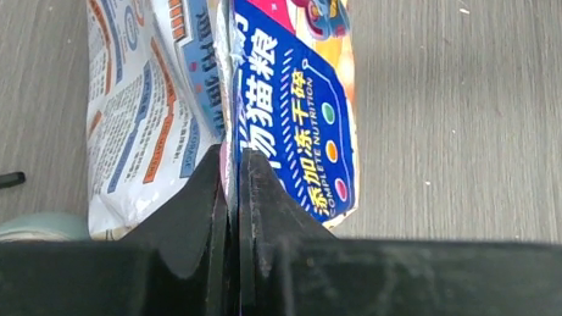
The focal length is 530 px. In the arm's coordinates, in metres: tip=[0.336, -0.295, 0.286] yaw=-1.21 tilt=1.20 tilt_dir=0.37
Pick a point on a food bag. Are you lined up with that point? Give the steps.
Food bag: at (179, 46)
Going straight down, the gripper lands at: (244, 232)
Gap right in the image ≈ -0.021 m
Gap up in the image ≈ 0.050 m
Image right, in the arm's axes = (cos(yaw), sin(yaw)) = (cos(-1.21), sin(-1.21)) = (0.353, -0.936)
Image up, in the arm's axes = (-sin(yaw), cos(yaw)) = (0.936, 0.353)
Move = gap right × image right + gap up × image up = -0.021 × (0.353, -0.936) + 0.050 × (0.936, 0.353) = (0.039, 0.037) m
New position = tip + move = (0.336, -0.295) + (0.039, 0.037) = (0.375, -0.258) m
Length of the move = √(0.039² + 0.037²) = 0.054 m
Lined up (within 0.02 m)? 0.054 ≥ 0.02, so no
